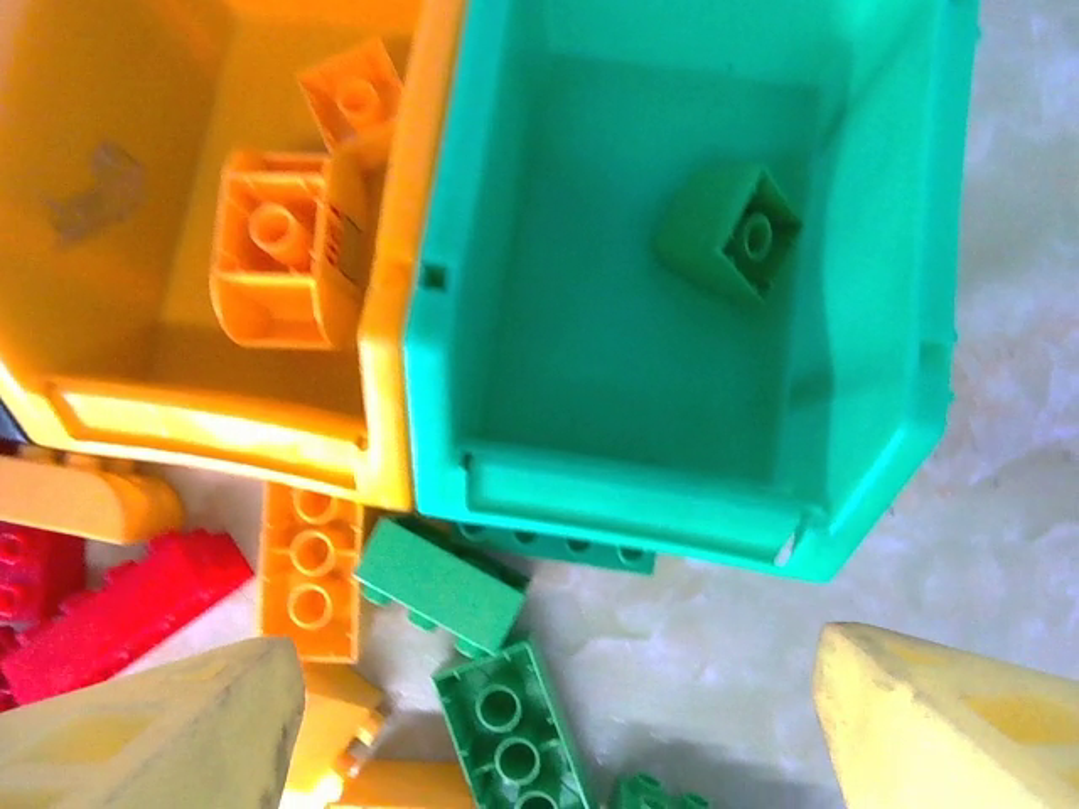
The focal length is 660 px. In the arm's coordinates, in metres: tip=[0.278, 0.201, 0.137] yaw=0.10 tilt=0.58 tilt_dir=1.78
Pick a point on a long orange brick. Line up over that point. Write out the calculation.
Long orange brick: at (312, 548)
Spot straight below the gripper: (583, 570)
Gap right in the image ≈ -0.083 m
Gap up in the image ≈ 0.009 m
Image right, in the arm's axes = (cos(yaw), sin(yaw)) = (cos(0.10), sin(0.10)) = (0.995, 0.100)
Image up, in the arm's axes = (-sin(yaw), cos(yaw)) = (-0.100, 0.995)
Move = gap right × image right + gap up × image up = -0.083 × (0.995, 0.100) + 0.009 × (-0.100, 0.995) = (-0.083, 0.001) m
New position = tip + move = (0.278, 0.201) + (-0.083, 0.001) = (0.195, 0.202) m
Distance to move = √((-0.083)² + 0.001²) = 0.083 m
Lined up already (within 0.02 m)? 0.083 ≥ 0.02, so no
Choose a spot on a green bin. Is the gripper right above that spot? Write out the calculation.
Green bin: at (624, 506)
Spot straight below the gripper: (583, 570)
Gap right in the image ≈ 0.013 m
Gap up in the image ≈ 0.021 m
Image right, in the arm's axes = (cos(yaw), sin(yaw)) = (cos(0.10), sin(0.10)) = (0.995, 0.100)
Image up, in the arm's axes = (-sin(yaw), cos(yaw)) = (-0.100, 0.995)
Move = gap right × image right + gap up × image up = 0.013 × (0.995, 0.100) + 0.021 × (-0.100, 0.995) = (0.011, 0.022) m
New position = tip + move = (0.278, 0.201) + (0.011, 0.022) = (0.289, 0.223) m
Distance to move = √(0.011² + 0.022²) = 0.025 m
Lined up (within 0.02 m)? 0.025 ≥ 0.02, so no
